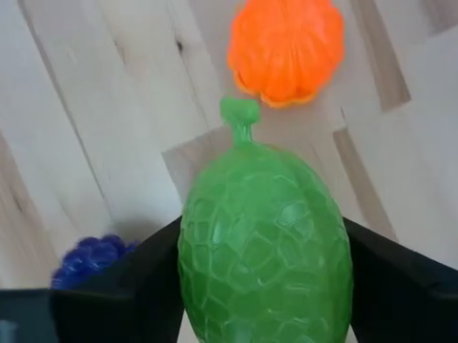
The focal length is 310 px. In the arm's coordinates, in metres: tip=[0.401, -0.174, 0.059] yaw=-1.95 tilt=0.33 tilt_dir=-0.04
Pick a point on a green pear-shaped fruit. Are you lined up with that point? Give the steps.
Green pear-shaped fruit: pixel (261, 250)
Where the gripper would land: (257, 228)
Offset right in the image ≈ 0.003 m
Offset up in the image ≈ 0.003 m
Image right, in the arm's axes = (cos(yaw), sin(yaw)) = (cos(-1.95), sin(-1.95)) = (-0.370, -0.929)
Image up, in the arm's axes = (-sin(yaw), cos(yaw)) = (0.929, -0.370)
Move = offset right × image right + offset up × image up = 0.003 × (-0.370, -0.929) + 0.003 × (0.929, -0.370) = (0.002, -0.004) m
New position = tip + move = (0.401, -0.174) + (0.002, -0.004) = (0.403, -0.178) m
Distance to move = √(0.002² + (-0.004)²) = 0.004 m
Lined up (within 0.02 m)? 0.004 < 0.02, so yes
